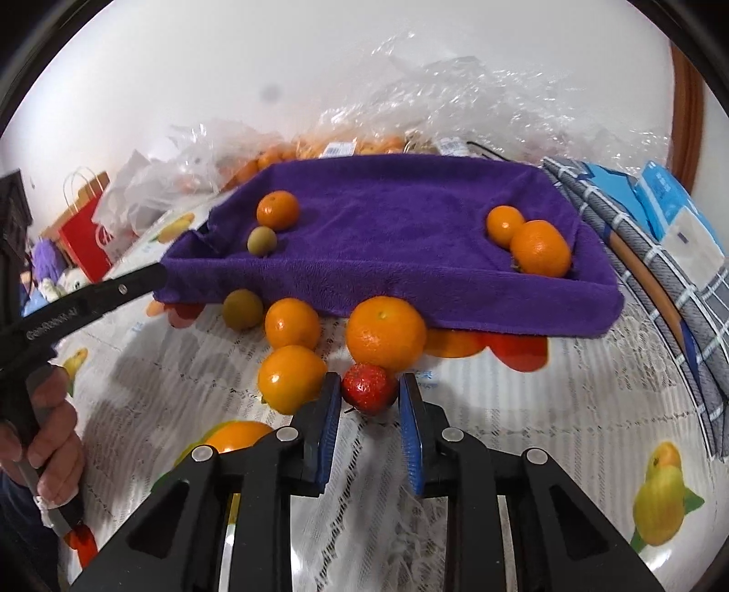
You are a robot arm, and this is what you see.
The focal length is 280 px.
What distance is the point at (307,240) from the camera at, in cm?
23.2 centimetres, roughly.

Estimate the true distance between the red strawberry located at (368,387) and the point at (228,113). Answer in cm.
~59.5 centimetres

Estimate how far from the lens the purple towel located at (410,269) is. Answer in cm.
The purple towel located at (410,269) sits about 14.1 centimetres away.

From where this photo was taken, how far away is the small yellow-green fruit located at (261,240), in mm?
214 millimetres from the camera.

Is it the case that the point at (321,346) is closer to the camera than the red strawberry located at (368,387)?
nope

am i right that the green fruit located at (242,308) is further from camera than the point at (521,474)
yep

